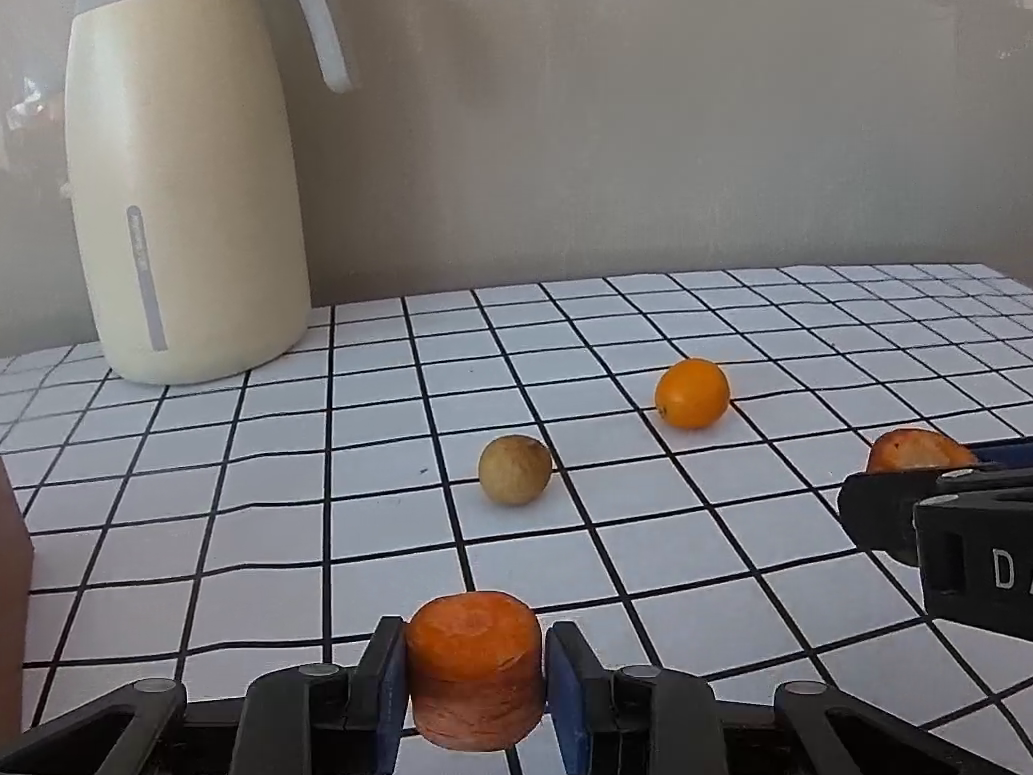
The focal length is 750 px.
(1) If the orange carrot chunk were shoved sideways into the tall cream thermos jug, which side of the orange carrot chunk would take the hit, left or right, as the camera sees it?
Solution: left
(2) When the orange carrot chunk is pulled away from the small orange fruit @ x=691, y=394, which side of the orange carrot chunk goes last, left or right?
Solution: right
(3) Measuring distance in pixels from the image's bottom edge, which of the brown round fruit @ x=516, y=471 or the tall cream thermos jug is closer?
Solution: the brown round fruit
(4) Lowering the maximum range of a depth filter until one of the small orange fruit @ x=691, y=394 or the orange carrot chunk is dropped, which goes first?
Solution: the small orange fruit
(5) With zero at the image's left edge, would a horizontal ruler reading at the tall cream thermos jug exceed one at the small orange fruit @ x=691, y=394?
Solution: no
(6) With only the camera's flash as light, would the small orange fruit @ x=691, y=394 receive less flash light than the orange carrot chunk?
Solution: yes
